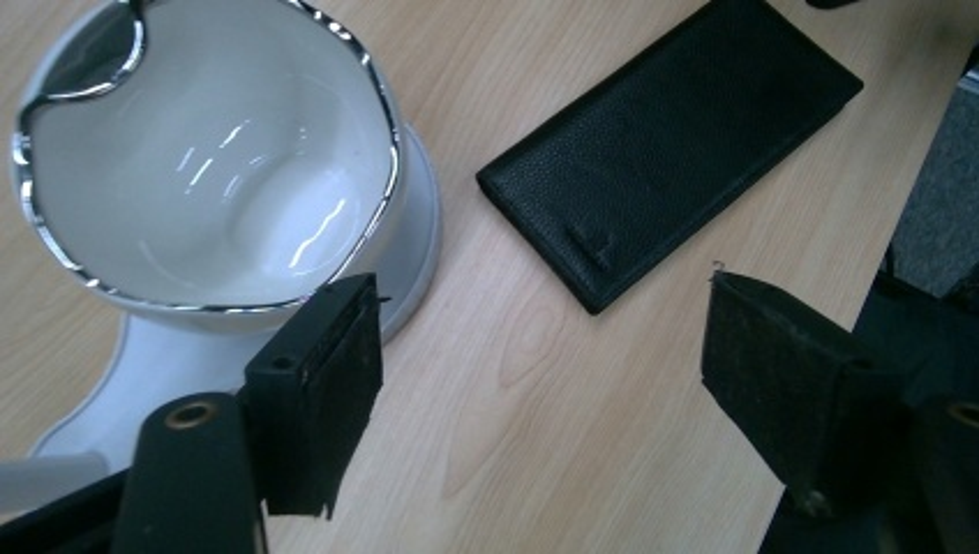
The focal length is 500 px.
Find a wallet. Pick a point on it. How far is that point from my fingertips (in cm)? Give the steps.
Where the fingertips would meet: pixel (532, 310), depth ≈ 11.4 cm
Wallet: pixel (643, 158), depth ≈ 25.3 cm
Forward = object depth - fingertip depth = 25.3 - 11.4 = 13.9 cm
Right of the fingertips ≈ 6.8 cm
Down from the fingertips ≈ -6.8 cm
Straight-line distance = √(forward² + right² + down²) = √(13.9² + 6.8² + (-6.8)²) = 16.9 cm
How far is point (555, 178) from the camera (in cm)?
25.1
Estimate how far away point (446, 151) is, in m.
0.276
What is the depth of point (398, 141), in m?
0.197
